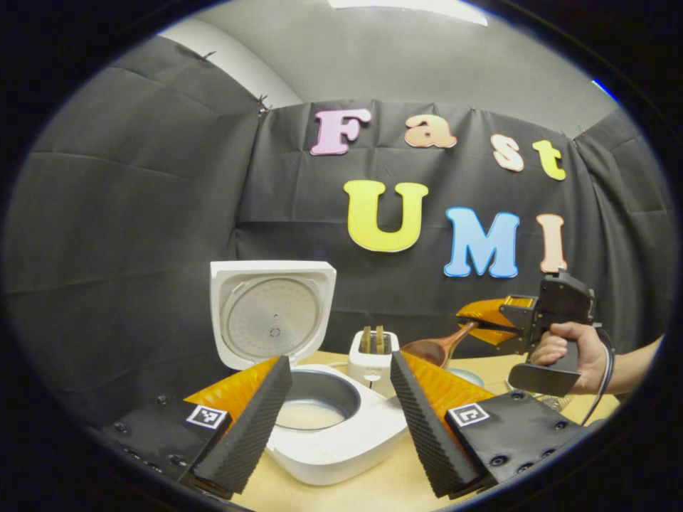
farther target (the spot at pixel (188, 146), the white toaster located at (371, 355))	the spot at pixel (188, 146)
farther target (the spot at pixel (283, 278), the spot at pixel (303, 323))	the spot at pixel (303, 323)
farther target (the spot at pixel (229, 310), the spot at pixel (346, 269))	the spot at pixel (346, 269)
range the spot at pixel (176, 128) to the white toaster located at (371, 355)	1.163 metres
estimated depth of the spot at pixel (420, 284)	0.898 metres
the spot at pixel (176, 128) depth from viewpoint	0.585 metres
